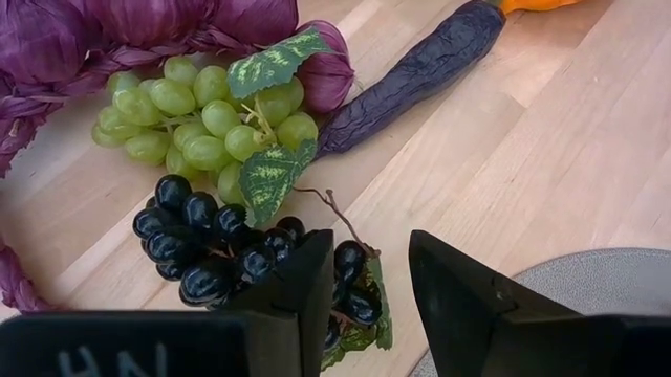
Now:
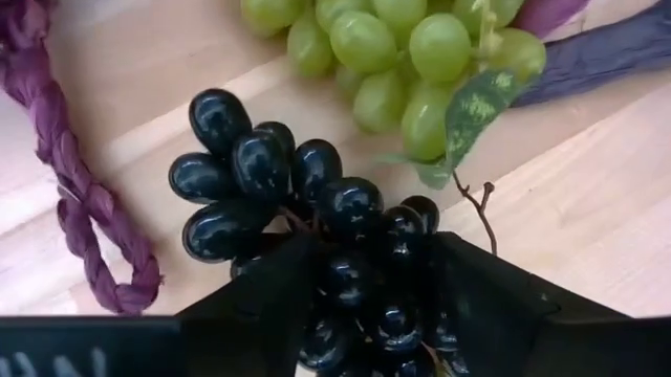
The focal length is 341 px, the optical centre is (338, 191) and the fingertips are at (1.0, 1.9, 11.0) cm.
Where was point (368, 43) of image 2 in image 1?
[207, 153]
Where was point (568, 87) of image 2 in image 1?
[367, 129]
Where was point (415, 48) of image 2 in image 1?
[229, 149]
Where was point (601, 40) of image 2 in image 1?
[372, 95]
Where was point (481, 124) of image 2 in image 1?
[278, 179]
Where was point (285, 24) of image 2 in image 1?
[163, 154]
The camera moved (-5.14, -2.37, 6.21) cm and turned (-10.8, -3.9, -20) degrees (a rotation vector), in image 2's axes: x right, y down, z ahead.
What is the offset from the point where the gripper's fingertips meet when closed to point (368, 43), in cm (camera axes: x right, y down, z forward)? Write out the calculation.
In image 1: (207, 153)
Lens distortion: small
With the camera's turn undone = (207, 153) rotated by (10.8, 3.9, 20) degrees = (259, 48)
Disparity in x = 259 - 368 = -109 px
Pixels from centre = 259 - 338 = -79 px
Depth = (focal length * move right - pixels from centre * move ahead) / disparity = (341 * (-5.14) - (-79) * 6.21) / (-109) = (-1752.74 - (-490.59)) / (-109) = -1262.15 / (-109) = 11.6 cm
Right of the camera = (x - centre x) * depth / focal length = (368 - 338) * 11.6 / 341 = 1.0 cm
Down from the camera = (y - centre y) * depth / focal length = (43 - 191) * 11.6 / 341 = -5.0 cm
Offset = (right, down, depth) - fingertips = (1.0, -5.0, 11.6) - (1.0, 1.9, 11.0) = (0.0, -6.9, 0.6) cm
If I closed now, would that point be between the fingertips? no
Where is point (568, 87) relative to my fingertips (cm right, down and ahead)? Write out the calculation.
In image 1: (367, 129)
Lens distortion: small
With the camera's turn undone = (367, 129) rotated by (10.8, 3.9, 20) degrees = (425, 79)
Disparity in x = 425 - 568 = -143 px
Pixels from centre = 425 - 338 = 87 px
Depth = (focal length * move right - pixels from centre * move ahead) / disparity = (341 * (-5.14) - 87 * 6.21) / (-143) = (-1752.74 - 540.27) / (-143) = -2293.01 / (-143) = 16.0 cm
Right of the camera: about 11.0 cm
Down from the camera: about -5.0 cm
Offset = (right, down, depth) - fingertips = (11.0, -5.0, 16.0) - (1.0, 1.9, 11.0) = (10.0, -6.9, 5.0) cm
If I closed now, would that point be between the fingertips? no
